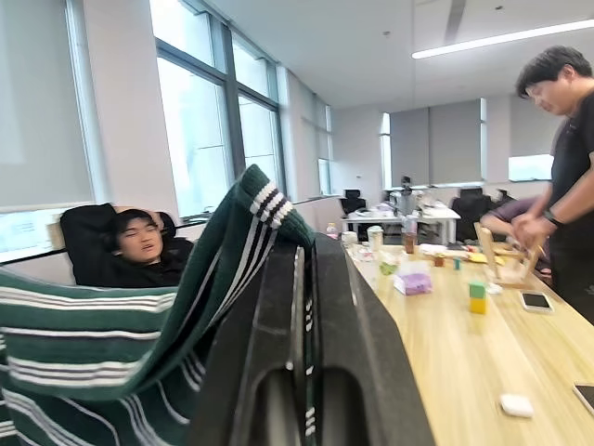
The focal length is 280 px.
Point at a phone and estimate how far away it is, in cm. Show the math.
Pixel: (535, 301)
Edges: (522, 301), (548, 301)
Span in the image = 548 − 522 = 26 px
True span ≈ 8.0 cm
Distance from the camera = focal length × true span ÷ span in the image = 280 × 8.0 ÷ 26 = 86.2 cm
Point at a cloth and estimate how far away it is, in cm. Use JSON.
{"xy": [104, 366], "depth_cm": 10.6}
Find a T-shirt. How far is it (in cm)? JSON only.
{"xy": [574, 146], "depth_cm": 91.6}
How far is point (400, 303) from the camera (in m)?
0.898
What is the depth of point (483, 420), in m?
0.437
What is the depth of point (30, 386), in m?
0.116
